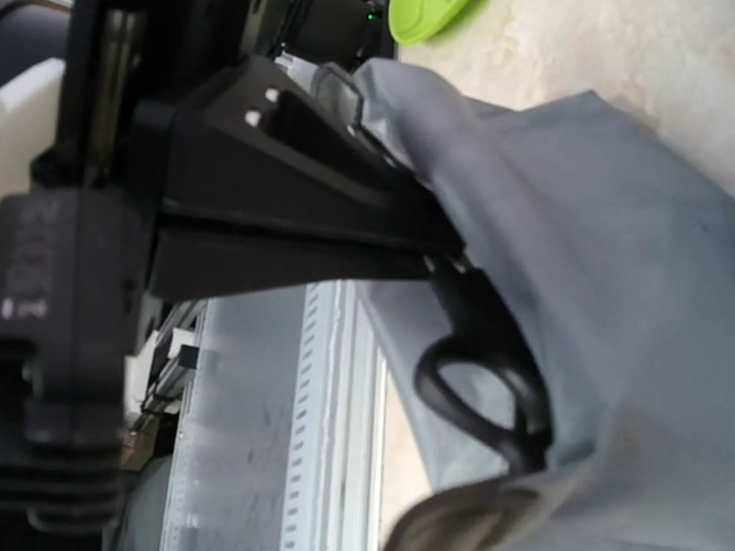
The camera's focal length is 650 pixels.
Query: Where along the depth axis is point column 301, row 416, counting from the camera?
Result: ~438 mm
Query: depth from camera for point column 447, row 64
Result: ~380 mm
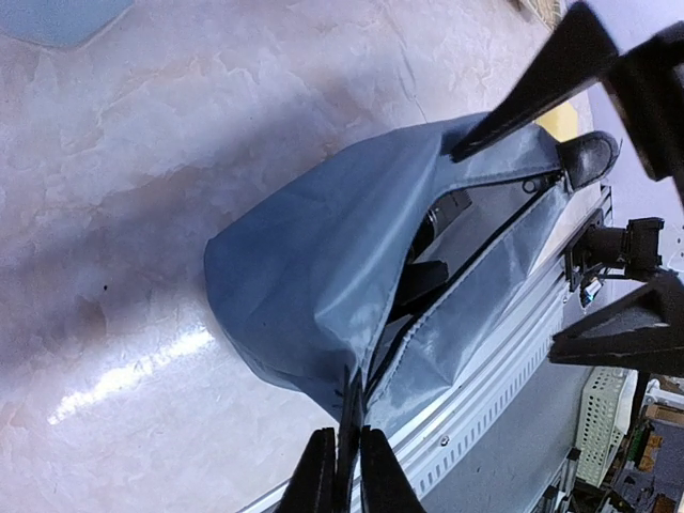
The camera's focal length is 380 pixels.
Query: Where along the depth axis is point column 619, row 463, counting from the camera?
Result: ~2453 mm
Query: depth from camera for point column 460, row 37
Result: ~275 mm
